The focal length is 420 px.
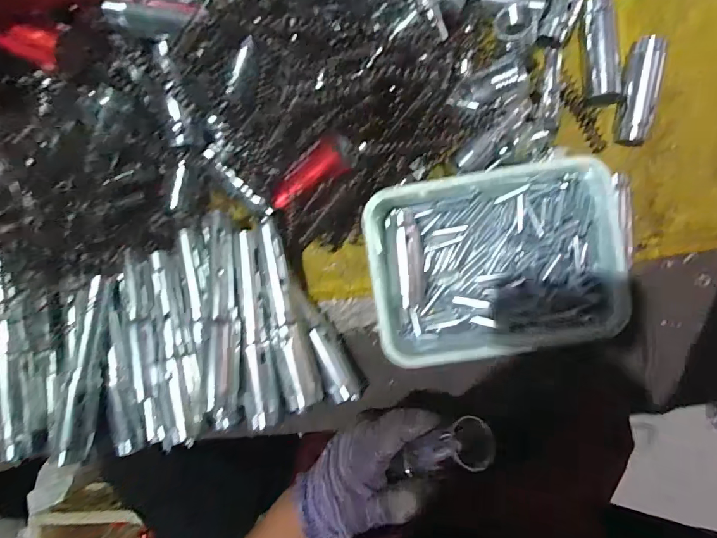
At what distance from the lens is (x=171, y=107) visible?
303 mm

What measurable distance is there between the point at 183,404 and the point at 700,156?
1.399 ft

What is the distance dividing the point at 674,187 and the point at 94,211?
1.473 feet

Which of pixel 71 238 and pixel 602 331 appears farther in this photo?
pixel 71 238

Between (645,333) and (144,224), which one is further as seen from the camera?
(144,224)

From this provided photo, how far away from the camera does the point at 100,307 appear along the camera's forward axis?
34.0cm

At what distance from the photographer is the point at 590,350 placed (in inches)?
12.62

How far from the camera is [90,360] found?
0.339 m

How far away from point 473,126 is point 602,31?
114 millimetres

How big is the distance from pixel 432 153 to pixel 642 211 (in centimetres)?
16.9

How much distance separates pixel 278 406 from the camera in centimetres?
30.6

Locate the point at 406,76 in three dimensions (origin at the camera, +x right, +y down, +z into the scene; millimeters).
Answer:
(35, -135, 290)

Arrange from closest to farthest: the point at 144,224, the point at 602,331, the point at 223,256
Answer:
the point at 602,331
the point at 223,256
the point at 144,224

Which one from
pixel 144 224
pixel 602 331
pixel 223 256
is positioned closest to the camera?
pixel 602 331

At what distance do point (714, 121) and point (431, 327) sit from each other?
0.265m

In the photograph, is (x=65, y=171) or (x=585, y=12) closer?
(x=585, y=12)

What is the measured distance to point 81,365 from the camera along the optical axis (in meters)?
0.336

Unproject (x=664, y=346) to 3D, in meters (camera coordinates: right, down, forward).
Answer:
(0.239, 0.061, 0.300)

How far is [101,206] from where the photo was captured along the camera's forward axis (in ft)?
1.143

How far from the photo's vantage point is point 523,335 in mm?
295

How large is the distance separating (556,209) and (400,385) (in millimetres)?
185

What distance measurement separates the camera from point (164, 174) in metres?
0.355

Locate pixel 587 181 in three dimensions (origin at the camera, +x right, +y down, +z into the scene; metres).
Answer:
(0.165, -0.063, 0.283)
